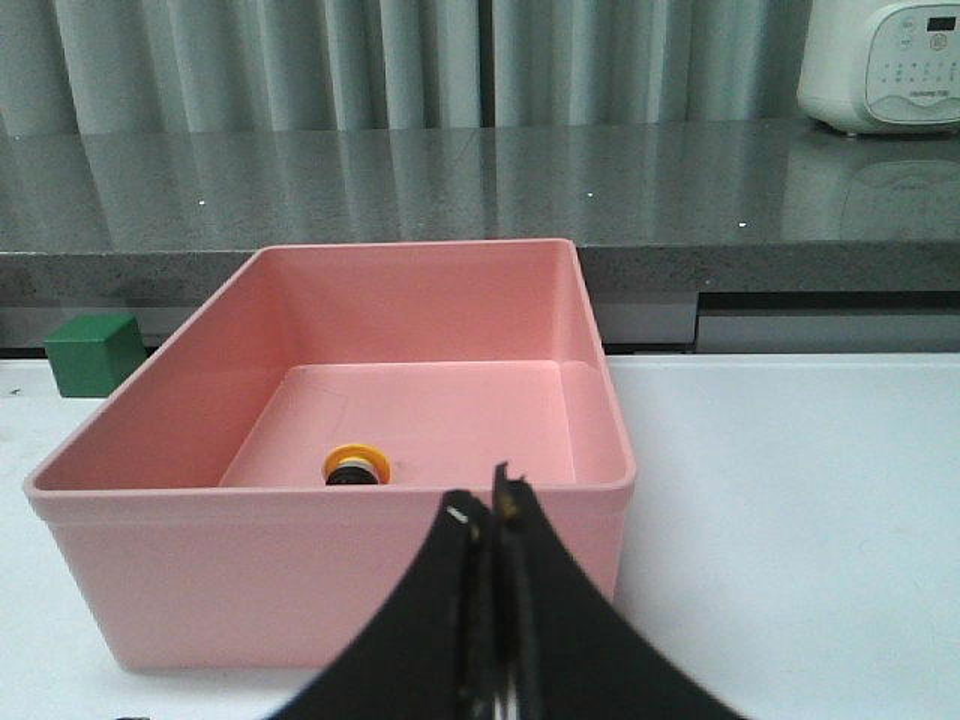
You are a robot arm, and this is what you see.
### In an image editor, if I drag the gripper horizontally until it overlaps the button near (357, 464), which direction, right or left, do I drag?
left

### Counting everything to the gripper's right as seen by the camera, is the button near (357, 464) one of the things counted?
no

